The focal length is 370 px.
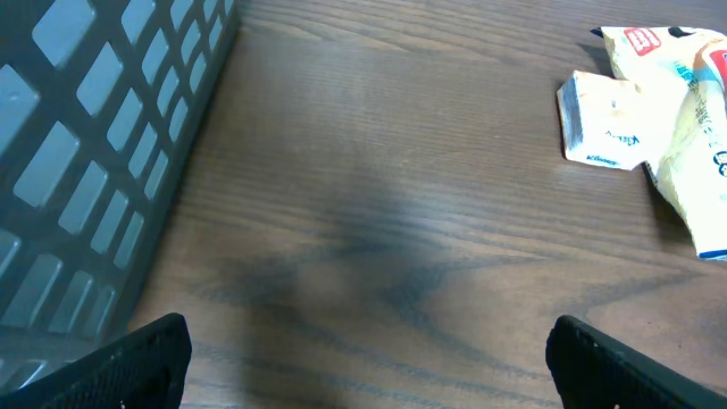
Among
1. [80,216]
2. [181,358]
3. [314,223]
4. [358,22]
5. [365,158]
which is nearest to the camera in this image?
[181,358]

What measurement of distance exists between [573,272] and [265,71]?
26.3 centimetres

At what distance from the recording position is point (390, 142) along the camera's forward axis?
268 millimetres

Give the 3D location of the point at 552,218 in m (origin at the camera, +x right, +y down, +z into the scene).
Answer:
(0.130, 0.009, 0.256)

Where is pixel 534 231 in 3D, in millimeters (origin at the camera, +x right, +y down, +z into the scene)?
(115, 17, 251)

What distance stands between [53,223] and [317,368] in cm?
13.7

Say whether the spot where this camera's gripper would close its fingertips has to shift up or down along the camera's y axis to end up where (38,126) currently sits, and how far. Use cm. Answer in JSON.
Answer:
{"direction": "up", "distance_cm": 5.7}

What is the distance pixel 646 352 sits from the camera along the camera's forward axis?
0.22 meters

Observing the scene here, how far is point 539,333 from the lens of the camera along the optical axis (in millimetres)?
221

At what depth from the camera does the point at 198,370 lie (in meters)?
0.19

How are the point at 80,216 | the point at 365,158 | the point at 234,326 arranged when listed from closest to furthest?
the point at 80,216 → the point at 234,326 → the point at 365,158

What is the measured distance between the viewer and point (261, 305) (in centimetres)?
20.9

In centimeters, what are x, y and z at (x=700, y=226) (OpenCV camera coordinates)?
(21.5, 1.4, 23.4)

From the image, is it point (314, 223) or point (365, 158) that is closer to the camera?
point (314, 223)

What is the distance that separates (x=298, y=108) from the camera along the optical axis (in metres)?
0.27

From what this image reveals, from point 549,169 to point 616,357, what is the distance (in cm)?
22.9

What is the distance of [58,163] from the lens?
4.59 inches

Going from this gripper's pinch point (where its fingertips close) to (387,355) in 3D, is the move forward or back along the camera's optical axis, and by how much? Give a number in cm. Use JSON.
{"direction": "forward", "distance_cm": 11.1}

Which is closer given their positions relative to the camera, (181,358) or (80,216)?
(181,358)

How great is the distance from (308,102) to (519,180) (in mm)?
165

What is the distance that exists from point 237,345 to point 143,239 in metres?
0.07

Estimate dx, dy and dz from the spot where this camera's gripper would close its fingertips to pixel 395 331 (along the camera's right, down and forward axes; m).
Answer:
(0.018, 0.039, 0.117)

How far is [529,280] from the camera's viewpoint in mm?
235

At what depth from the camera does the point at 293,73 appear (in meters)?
0.28

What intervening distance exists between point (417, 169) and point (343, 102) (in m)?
0.08

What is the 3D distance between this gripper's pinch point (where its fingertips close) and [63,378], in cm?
6.1

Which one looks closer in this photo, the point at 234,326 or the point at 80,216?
the point at 80,216
